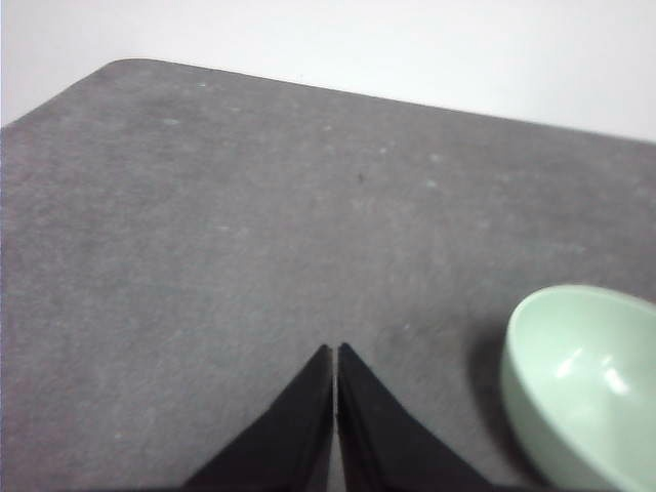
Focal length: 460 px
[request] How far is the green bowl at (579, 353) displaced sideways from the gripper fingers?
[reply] 149 mm to the right.
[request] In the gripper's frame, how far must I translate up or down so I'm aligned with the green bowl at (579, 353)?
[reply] 91 mm down.
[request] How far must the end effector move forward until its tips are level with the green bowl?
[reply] 142 mm.
